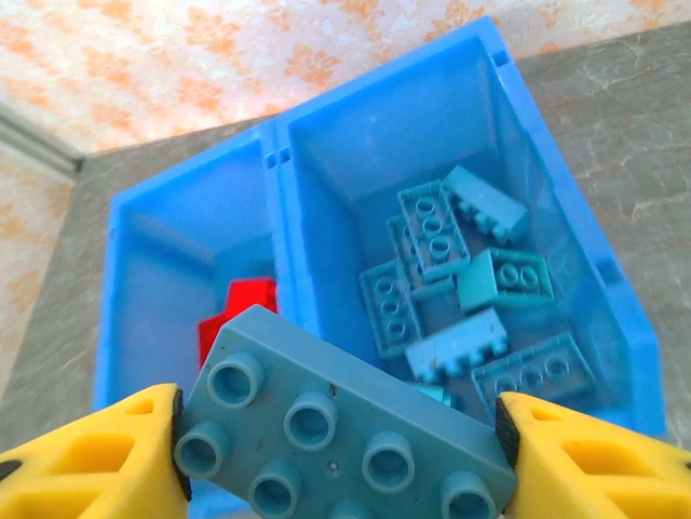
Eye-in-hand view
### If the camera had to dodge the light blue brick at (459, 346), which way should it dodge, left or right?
left

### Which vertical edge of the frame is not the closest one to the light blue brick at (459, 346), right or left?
left

